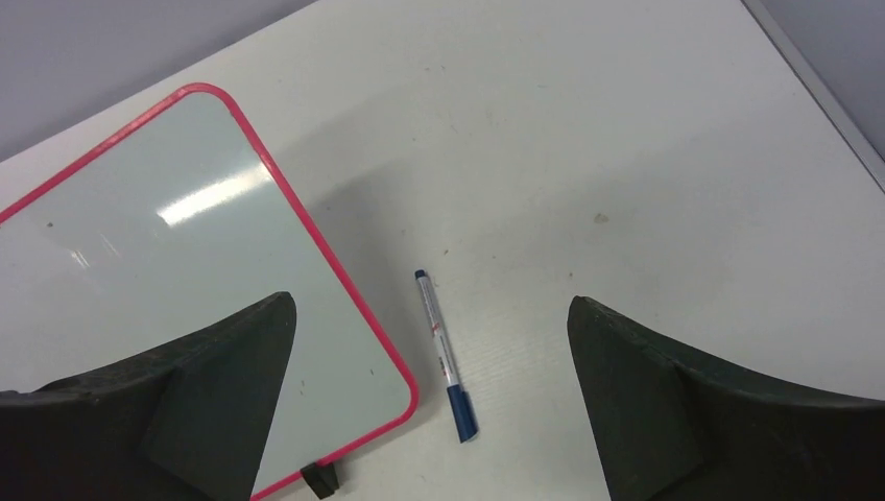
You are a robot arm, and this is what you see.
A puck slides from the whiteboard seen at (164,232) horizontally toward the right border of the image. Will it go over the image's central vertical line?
Yes.

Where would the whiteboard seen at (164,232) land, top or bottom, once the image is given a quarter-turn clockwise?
Top.

